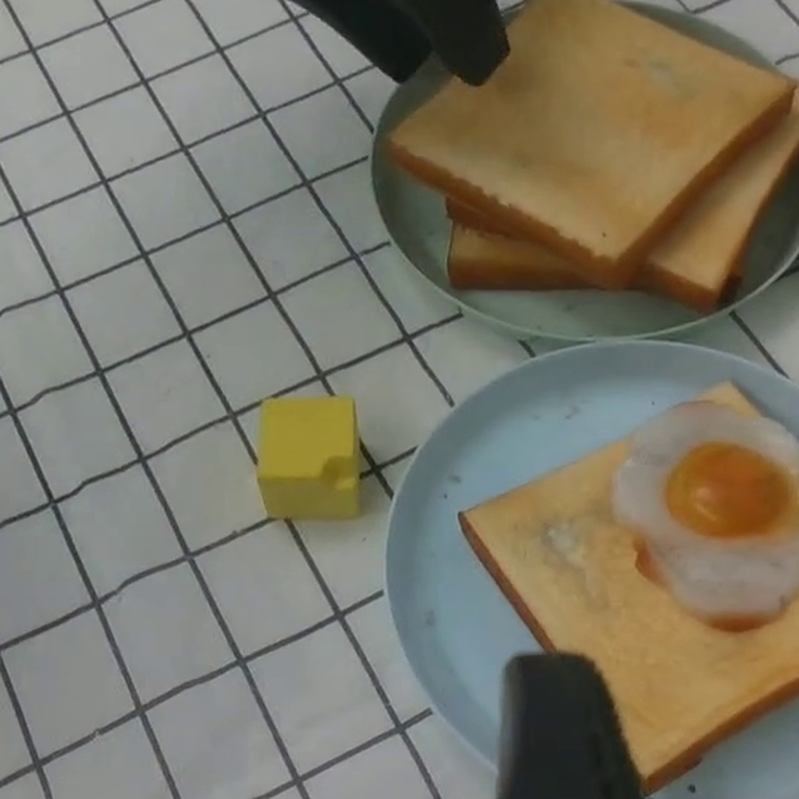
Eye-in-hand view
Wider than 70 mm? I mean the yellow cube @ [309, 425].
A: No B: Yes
A

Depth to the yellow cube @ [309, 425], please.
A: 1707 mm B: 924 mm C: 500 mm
C

